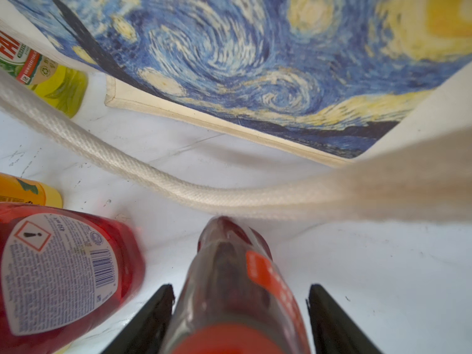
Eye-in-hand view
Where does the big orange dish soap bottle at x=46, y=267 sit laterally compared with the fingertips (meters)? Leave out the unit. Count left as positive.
+0.120
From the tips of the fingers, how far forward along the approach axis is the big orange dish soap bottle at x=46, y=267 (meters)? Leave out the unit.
0.028
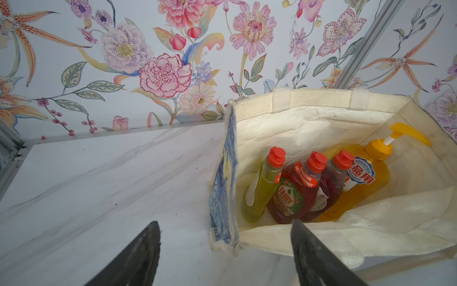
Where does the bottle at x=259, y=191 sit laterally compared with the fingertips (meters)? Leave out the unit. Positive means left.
-0.064
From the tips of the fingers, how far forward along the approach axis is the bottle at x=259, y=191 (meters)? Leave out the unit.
0.170
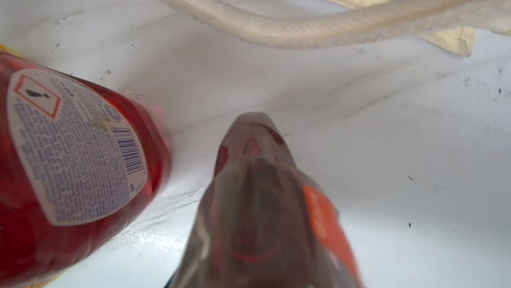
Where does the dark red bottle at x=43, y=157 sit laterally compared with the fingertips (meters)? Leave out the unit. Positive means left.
+0.080
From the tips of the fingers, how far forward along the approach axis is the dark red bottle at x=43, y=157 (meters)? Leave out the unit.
0.011
